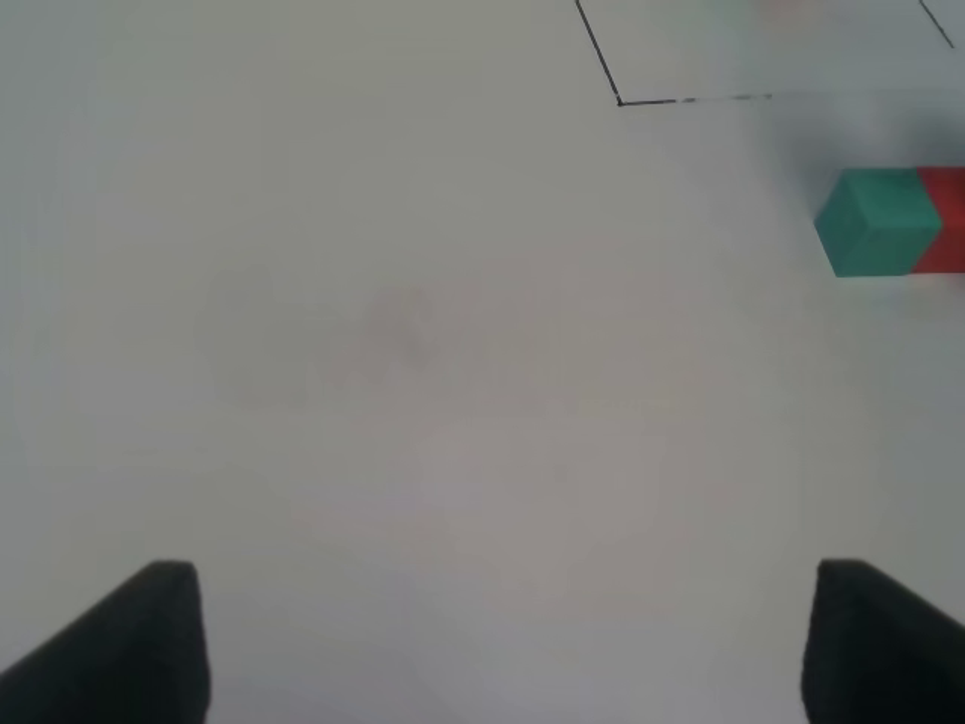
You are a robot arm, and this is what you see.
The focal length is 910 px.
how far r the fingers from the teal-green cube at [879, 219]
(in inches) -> Close to 15.5in.
